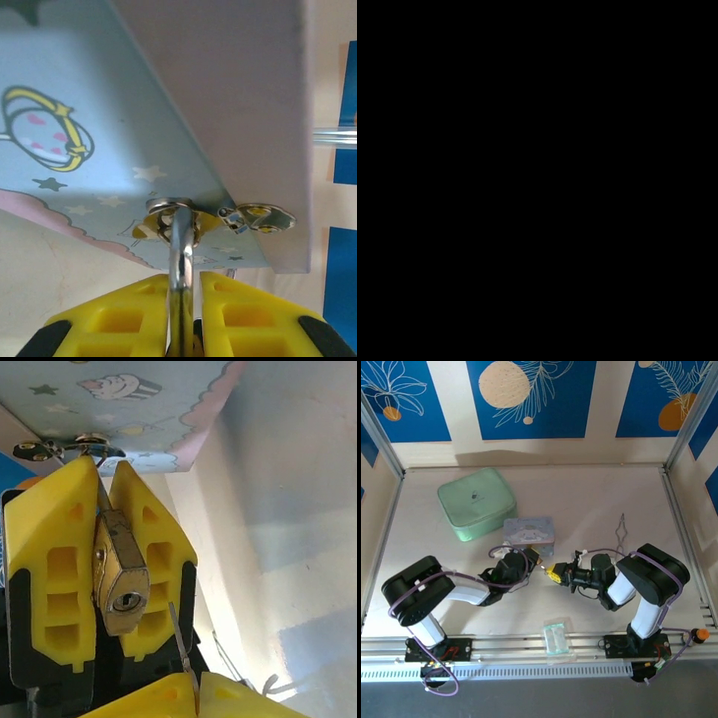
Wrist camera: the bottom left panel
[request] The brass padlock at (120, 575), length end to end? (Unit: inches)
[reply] 1.5 inches.
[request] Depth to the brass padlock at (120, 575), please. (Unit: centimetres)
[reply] Around 10.2 centimetres.
